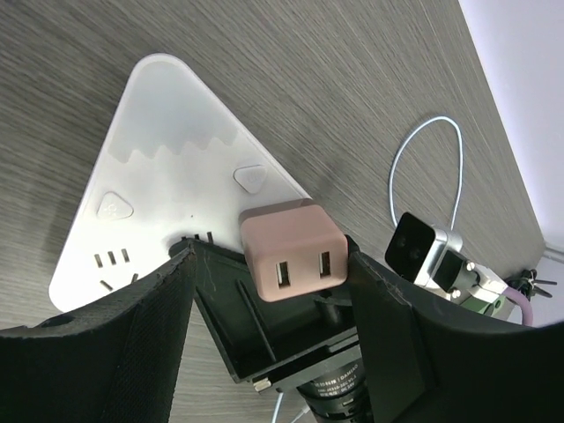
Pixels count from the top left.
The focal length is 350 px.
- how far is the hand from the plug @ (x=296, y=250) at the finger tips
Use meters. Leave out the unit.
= 0.016
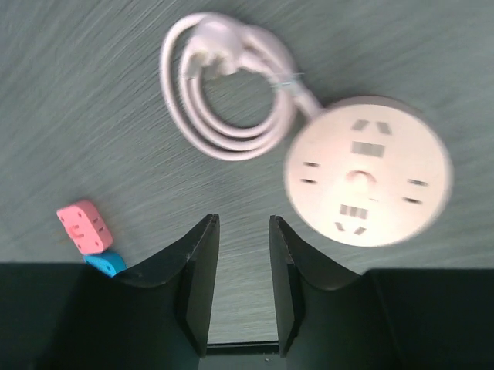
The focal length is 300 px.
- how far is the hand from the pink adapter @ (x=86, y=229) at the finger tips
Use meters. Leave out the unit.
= 0.277
